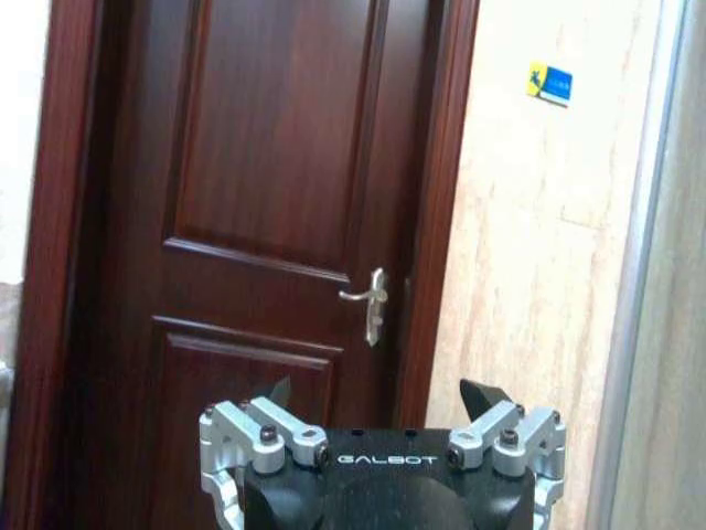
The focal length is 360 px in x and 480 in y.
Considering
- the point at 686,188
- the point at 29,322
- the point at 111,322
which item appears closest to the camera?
the point at 29,322

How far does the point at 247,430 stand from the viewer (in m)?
0.15

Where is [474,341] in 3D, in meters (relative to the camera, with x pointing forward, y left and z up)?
(0.878, -0.278, -0.136)

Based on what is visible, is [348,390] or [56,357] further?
[348,390]

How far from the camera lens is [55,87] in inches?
27.34

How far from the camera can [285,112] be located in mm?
879

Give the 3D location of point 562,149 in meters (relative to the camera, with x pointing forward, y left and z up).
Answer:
(0.907, -0.507, 0.222)

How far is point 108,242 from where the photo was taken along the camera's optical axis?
31.62 inches

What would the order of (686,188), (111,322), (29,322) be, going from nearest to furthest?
(29,322)
(111,322)
(686,188)

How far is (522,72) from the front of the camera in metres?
0.88

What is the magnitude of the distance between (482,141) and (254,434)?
84.2 cm

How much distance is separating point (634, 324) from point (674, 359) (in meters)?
0.13

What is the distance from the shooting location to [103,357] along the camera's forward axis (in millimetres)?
813

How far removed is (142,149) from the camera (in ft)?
2.71

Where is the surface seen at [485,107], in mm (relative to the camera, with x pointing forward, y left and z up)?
(865, -300, 287)

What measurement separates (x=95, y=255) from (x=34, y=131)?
20.4 centimetres

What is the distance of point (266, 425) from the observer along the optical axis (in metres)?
0.15

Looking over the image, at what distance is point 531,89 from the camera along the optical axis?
885 millimetres

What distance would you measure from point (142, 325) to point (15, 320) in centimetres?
21.9

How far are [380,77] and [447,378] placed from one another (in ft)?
1.92

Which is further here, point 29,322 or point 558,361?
point 558,361

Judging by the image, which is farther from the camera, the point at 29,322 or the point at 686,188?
the point at 686,188

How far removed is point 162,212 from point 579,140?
1031 millimetres
